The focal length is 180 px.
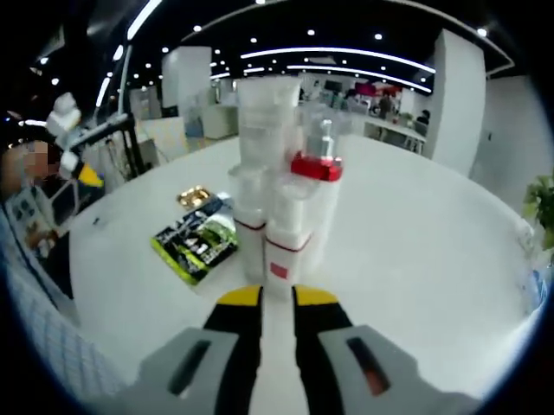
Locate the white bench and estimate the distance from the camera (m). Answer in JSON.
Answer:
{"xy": [415, 242], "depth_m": 0.229}

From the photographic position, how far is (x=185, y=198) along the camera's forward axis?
31.6 cm

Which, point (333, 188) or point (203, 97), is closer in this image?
point (333, 188)

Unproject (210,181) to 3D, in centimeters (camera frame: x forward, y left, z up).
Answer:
(37.3, 14.6, 5.1)

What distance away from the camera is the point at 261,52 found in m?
3.914

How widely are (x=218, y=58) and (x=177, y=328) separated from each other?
6202 mm

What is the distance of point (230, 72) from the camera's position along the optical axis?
171.45 inches

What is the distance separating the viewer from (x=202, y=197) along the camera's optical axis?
31.9 centimetres

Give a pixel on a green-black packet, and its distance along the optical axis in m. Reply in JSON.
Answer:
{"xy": [196, 239], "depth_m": 0.225}

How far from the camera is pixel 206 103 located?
3464 millimetres

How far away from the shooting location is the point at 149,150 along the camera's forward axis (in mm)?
1538

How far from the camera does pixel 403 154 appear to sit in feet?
2.207

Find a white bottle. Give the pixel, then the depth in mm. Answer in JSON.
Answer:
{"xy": [281, 237], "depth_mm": 118}

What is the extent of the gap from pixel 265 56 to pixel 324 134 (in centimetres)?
610.1

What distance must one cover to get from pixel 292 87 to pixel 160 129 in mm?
2140

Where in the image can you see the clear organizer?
(290,148)

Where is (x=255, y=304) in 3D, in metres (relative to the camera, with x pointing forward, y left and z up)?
(0.086, 0.012, -0.053)

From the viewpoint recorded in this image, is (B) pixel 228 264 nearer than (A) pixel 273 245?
No

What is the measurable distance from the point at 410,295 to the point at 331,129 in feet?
0.680

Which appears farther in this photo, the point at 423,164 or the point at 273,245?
the point at 423,164

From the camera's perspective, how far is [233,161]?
0.471m
